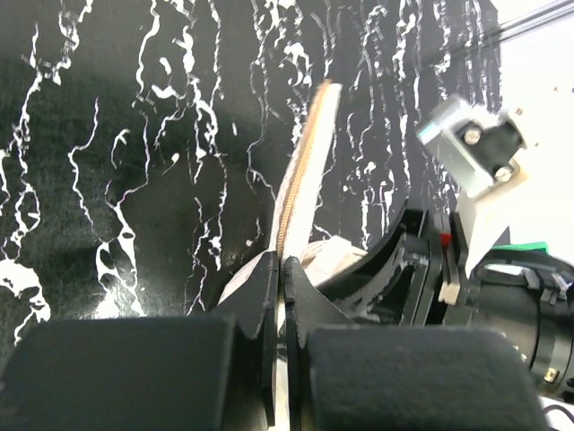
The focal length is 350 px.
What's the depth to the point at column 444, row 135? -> About 13.9 cm
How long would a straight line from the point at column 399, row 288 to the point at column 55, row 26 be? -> About 25.0 cm
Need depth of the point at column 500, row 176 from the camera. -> About 13.8 cm
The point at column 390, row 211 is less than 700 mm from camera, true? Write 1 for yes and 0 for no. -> 1
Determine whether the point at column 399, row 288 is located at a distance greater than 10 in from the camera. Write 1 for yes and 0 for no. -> 0
